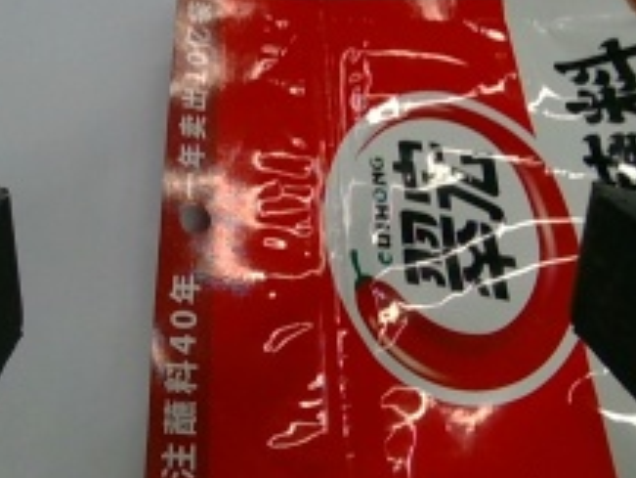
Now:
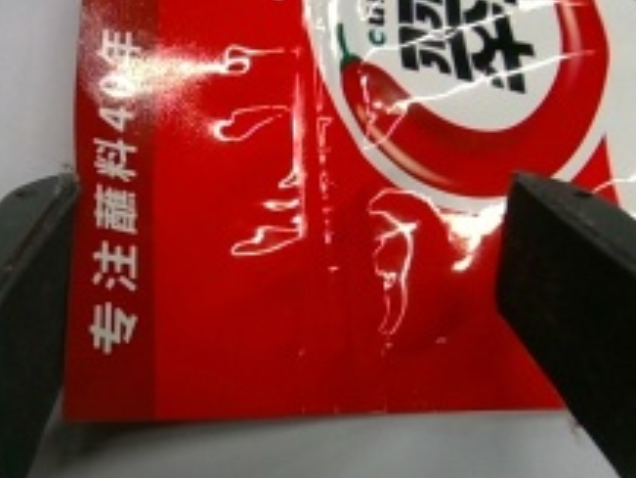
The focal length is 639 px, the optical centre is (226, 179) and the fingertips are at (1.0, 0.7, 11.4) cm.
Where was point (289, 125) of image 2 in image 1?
[314, 337]
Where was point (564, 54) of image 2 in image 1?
[541, 262]
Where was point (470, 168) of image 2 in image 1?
[465, 366]
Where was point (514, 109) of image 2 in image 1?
[500, 314]
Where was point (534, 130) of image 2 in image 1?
[518, 332]
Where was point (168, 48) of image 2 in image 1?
[220, 283]
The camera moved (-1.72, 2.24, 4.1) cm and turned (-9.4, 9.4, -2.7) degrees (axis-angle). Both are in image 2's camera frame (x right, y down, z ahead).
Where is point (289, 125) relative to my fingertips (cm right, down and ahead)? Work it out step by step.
Match in image 1: (314, 337)
Lens distortion: small
Without the rotation = (314, 337) rotated by (9.4, -9.4, 2.7) degrees = (203, 230)
Disparity in y = 230 - 125 = 105 px
Pixels from centre = 230 - 179 = 51 px
Depth = (focal length × move down - pixels from centre × move ahead) / disparity = (639 × 2.24 - 51 × 4.1) / 105 = (1431.36 - 209.1) / 105 = 1222.26 / 105 = 11.6 cm
Right of the camera = (x - centre x) × depth / focal length = (289 - 226) × 11.6 / 639 = 1.1 cm
Down from the camera = (y - centre y) × depth / focal length = (125 - 179) × 11.6 / 639 = -1.0 cm
Offset = (right, down, depth) - fingertips = (1.1, -1.0, 11.6) - (1.0, 0.7, 11.4) = (0.1, -1.7, 0.2) cm
Between the fingers? maybe
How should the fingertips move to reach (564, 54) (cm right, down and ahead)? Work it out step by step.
Match in image 1: (541, 262)
Lens distortion: small
Without the rotation = (541, 262) rotated by (9.4, -9.4, 2.7) degrees = (416, 166)
Disparity in x = 416 - 564 = -148 px
Pixels from centre = 416 - 226 = 190 px
Depth = (focal length × move right - pixels from centre × move ahead) / disparity = (639 × (-1.72) - 190 × 4.1) / (-148) = (-1099.08 - 779) / (-148) = -1878.08 / (-148) = 12.7 cm
Right of the camera = (x - centre x) × depth / focal length = (564 - 226) × 12.7 / 639 = 6.7 cm
Down from the camera = (y - centre y) × depth / focal length = (54 - 179) × 12.7 / 639 = -2.5 cm
Offset = (right, down, depth) - fingertips = (6.7, -2.5, 12.7) - (1.0, 0.7, 11.4) = (5.7, -3.2, 1.3) cm
Between the fingers? no
